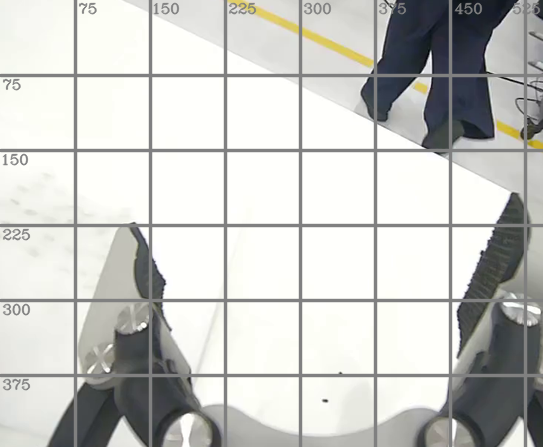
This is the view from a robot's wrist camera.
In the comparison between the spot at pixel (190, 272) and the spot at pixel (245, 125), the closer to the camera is the spot at pixel (190, 272).
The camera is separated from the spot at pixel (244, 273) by 26.6 cm.
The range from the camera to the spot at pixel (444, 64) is 122.8 cm.
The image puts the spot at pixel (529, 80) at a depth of 207.9 cm.
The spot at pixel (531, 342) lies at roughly 6.5 cm from the camera.
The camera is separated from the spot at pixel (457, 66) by 121.1 cm.
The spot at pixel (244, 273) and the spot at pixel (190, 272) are 3.9 cm apart.
